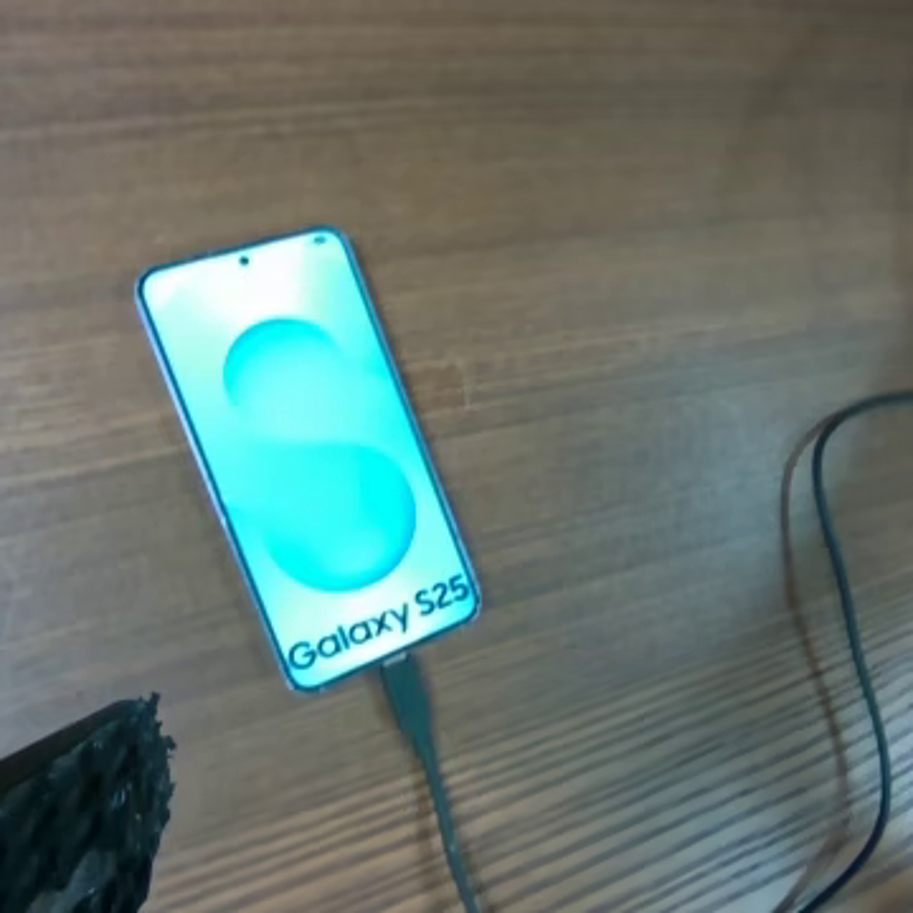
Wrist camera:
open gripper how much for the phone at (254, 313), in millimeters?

70 millimeters

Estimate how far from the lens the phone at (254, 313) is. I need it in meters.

0.270 meters

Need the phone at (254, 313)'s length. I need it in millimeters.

144 millimeters

